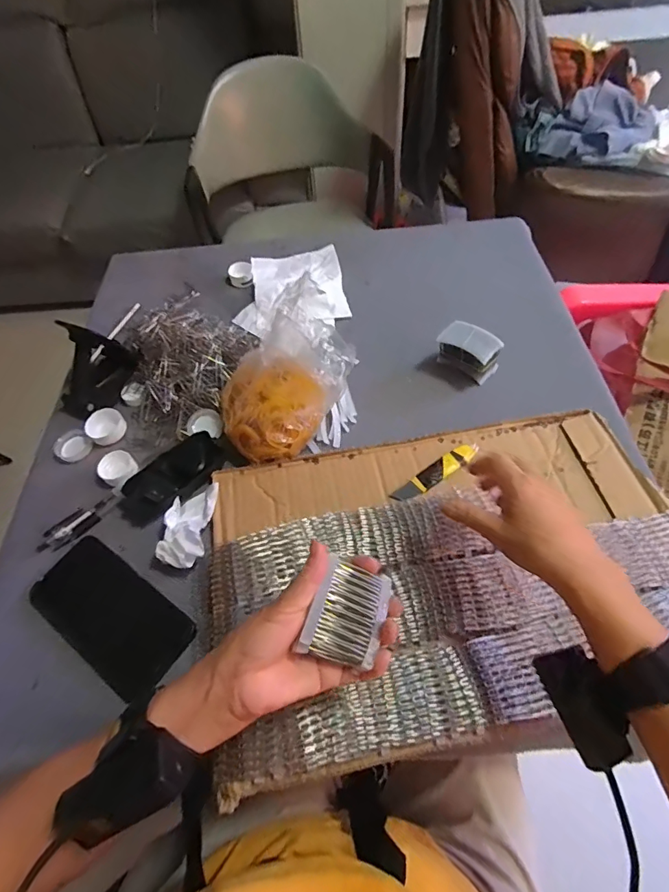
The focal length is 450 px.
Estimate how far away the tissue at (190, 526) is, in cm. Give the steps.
Edge pixels: (207, 486), (185, 569)
Real size parallel to the image plane ≈ 8.6 cm
Size in pixels = √((207 − 185)² + (569 − 486)²) = 86 px
Distance = focal length × real size ÷ size in pixels = 450 × 8.6 ÷ 86 = 45.0 cm
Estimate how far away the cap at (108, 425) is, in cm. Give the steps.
Edge pixels: (83, 427), (127, 427)
Real size parallel to the image plane ≈ 5.3 cm
Size in pixels = 127 − 83 = 44 px
Distance = focal length × real size ÷ size in pixels = 450 × 5.3 ÷ 44 = 54.2 cm
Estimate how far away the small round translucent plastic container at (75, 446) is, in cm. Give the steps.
Edge pixels: (55, 458), (87, 437)
Real size parallel to the image plane ≈ 4.7 cm
Size in pixels = √((87 − 55)² + (458 − 437)²) = 38 px
Distance = focal length × real size ÷ size in pixels = 450 × 4.7 ÷ 38 = 55.7 cm
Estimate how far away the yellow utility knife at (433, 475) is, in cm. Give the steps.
Edge pixels: (398, 501), (474, 446)
Real size parallel to the image plane ≈ 10.1 cm
Size in pixels = √((474 − 398)² + (501 − 446)²) = 94 px
Distance = focal length × real size ÷ size in pixels = 450 × 10.1 ÷ 94 = 48.4 cm
